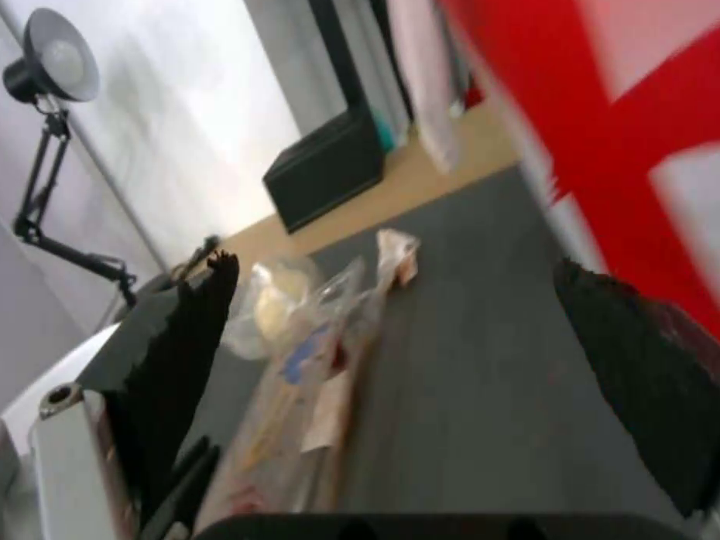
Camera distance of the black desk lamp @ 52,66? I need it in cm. about 67.0 centimetres
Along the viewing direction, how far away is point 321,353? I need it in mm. about 335 millimetres
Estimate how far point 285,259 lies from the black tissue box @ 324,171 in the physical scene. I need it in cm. about 24.5 centimetres
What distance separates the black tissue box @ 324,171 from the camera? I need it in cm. about 65.5 centimetres
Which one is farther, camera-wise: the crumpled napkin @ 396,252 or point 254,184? point 254,184
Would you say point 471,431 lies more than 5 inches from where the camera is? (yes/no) yes
